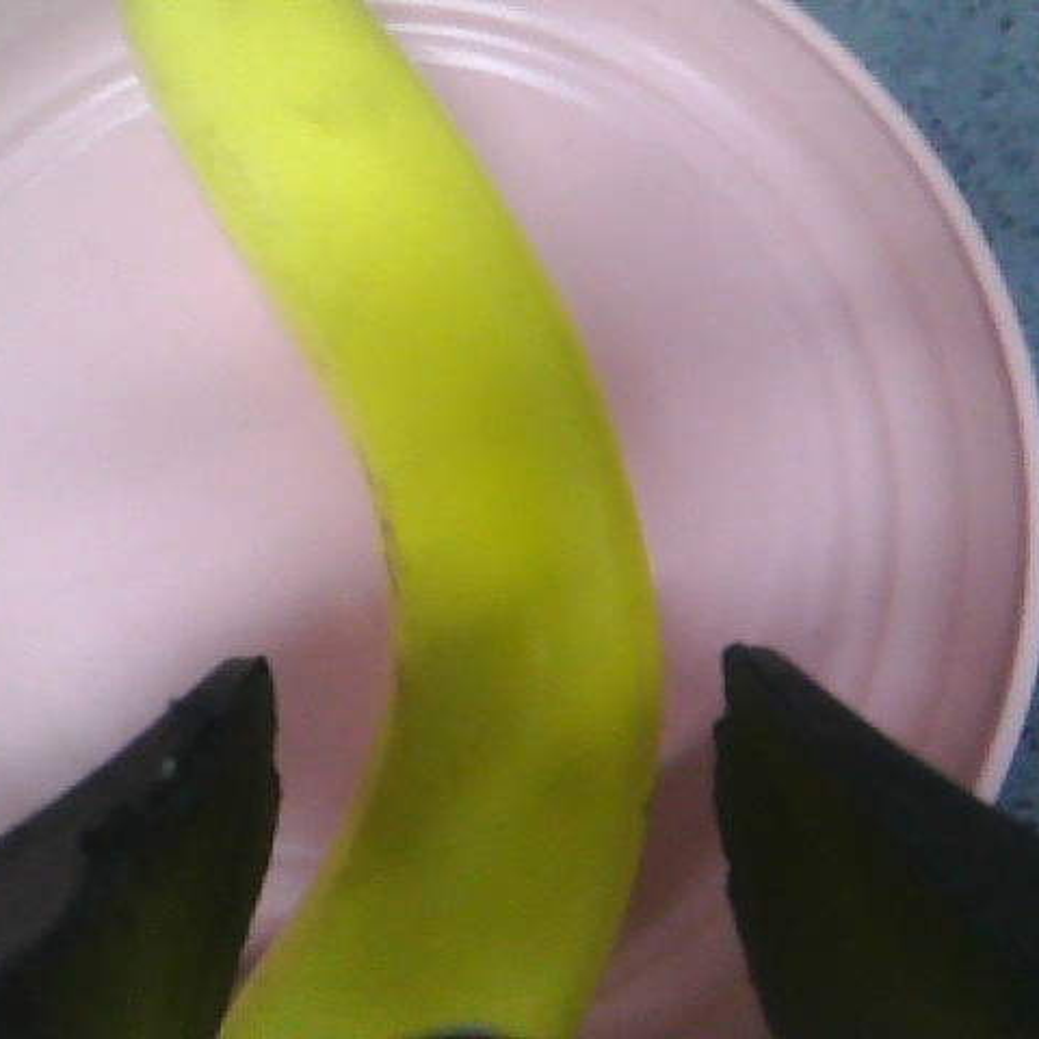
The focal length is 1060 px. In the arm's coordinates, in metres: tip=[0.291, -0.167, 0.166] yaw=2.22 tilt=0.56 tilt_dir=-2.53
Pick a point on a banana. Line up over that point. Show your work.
Banana: at (464, 908)
Where the gripper would land: (477, 763)
Offset right in the image ≈ -0.001 m
Offset up in the image ≈ -0.018 m
Image right, in the arm's axes = (cos(yaw), sin(yaw)) = (cos(2.22), sin(2.22)) = (-0.605, 0.797)
Image up, in the arm's axes = (-sin(yaw), cos(yaw)) = (-0.797, -0.605)
Move = offset right · image right + offset up · image up = -0.001 · (-0.605, 0.797) + (-0.018) · (-0.797, -0.605) = (0.015, 0.010) m
Goal = tip + move = (0.291, -0.167) + (0.015, 0.010) = (0.306, -0.157) m
Length of the move = √(0.015² + 0.010²) = 0.018 m
Lined up before moving (within 0.02 m)? 0.018 < 0.02, so yes
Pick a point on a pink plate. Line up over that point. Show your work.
Pink plate: at (81, 488)
Where the gripper would land: (477, 763)
Offset right in the image ≈ -0.063 m
Offset up in the image ≈ 0.039 m
Image right, in the arm's axes = (cos(yaw), sin(yaw)) = (cos(2.22), sin(2.22)) = (-0.605, 0.797)
Image up, in the arm's axes = (-sin(yaw), cos(yaw)) = (-0.797, -0.605)
Move = offset right · image right + offset up · image up = -0.063 · (-0.605, 0.797) + 0.039 · (-0.797, -0.605) = (0.007, -0.074) m
Goal = tip + move = (0.291, -0.167) + (0.007, -0.074) = (0.298, -0.241) m
Length of the move = √(0.007² + (-0.074)²) = 0.074 m
Lined up before moving (within 0.02 m)? 0.074 ≥ 0.02, so no
